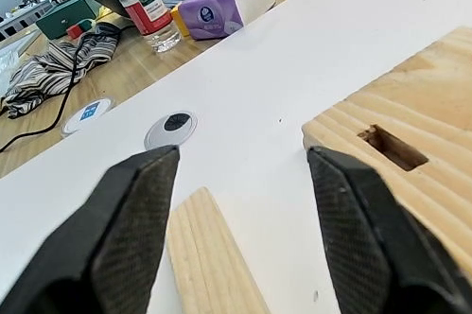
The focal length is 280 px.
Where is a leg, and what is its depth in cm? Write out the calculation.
Position in the image: (213, 266)
Edge pixels: (178, 290), (243, 258)
Size in the image = √((243 - 178)² + (290 - 258)²) = 72 px
Physical size ≈ 3.8 cm
Depth = focal length · physical size / size in the image = 280 · 3.8 / 72 = 14.8 cm
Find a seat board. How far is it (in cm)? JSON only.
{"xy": [454, 152], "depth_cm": 12.5}
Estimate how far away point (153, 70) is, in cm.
45.2
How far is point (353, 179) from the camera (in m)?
0.070
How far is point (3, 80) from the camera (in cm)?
63.0
